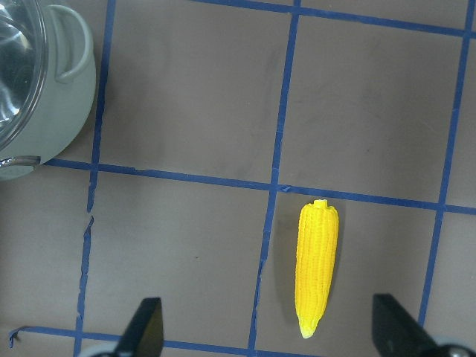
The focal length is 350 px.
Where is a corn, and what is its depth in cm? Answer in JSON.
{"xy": [317, 268], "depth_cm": 43.7}
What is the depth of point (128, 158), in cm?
46.3
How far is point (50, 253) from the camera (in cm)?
47.1
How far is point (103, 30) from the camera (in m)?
0.450
